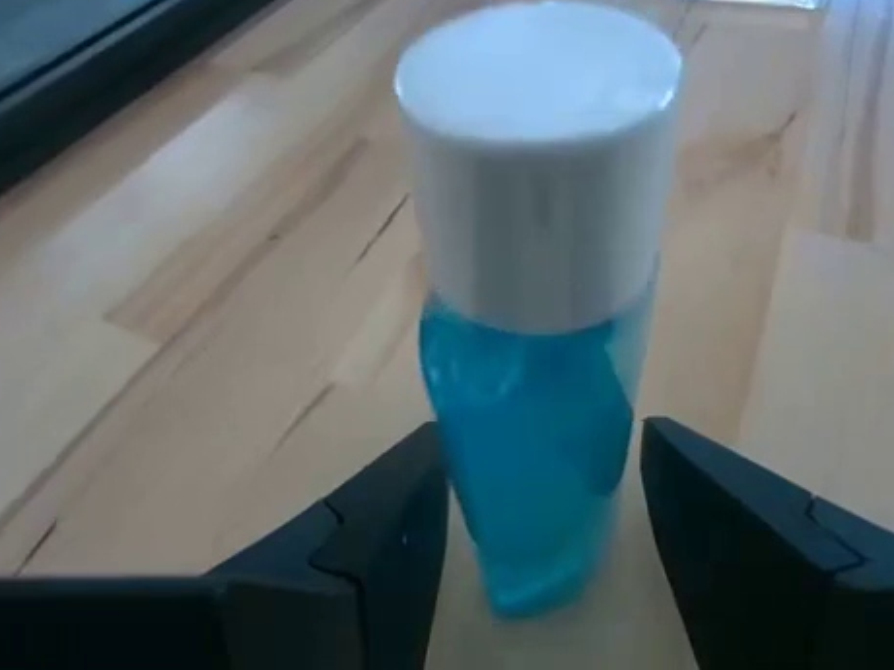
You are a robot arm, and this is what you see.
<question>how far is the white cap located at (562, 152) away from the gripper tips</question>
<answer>6.4 cm.</answer>
